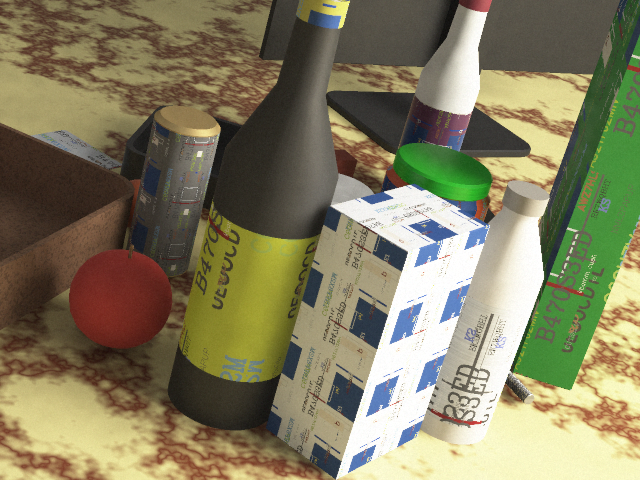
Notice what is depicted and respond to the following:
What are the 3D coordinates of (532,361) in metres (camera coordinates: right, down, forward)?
(0.173, 0.099, 1.039)

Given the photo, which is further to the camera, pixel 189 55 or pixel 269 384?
pixel 189 55

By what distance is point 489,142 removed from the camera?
4.982ft

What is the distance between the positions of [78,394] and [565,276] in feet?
1.28

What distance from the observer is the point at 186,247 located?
3.384 ft

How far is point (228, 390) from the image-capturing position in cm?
85.7

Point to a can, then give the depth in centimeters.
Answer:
[173, 186], 99.7 centimeters

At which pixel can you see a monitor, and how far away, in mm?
[420, 34], 1456 mm

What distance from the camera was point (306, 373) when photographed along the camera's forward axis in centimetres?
85.0

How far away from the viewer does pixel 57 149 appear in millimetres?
1073

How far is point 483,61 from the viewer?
1493 mm

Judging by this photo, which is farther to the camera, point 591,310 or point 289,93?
point 591,310

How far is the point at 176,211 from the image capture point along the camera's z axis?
1.01 metres

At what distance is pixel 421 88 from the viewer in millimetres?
1247

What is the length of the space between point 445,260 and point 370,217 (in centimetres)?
5.7

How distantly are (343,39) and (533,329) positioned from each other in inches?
19.53

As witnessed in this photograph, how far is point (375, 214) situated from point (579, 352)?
0.29m

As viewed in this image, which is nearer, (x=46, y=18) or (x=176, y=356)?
(x=176, y=356)

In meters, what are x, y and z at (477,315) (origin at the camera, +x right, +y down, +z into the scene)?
(0.109, 0.052, 0.885)
